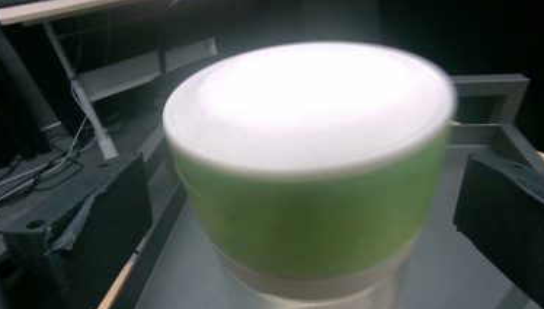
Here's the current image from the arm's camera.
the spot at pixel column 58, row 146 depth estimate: 1.93 m
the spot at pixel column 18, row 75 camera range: 1.84 m
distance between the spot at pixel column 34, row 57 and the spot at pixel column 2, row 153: 0.59 m
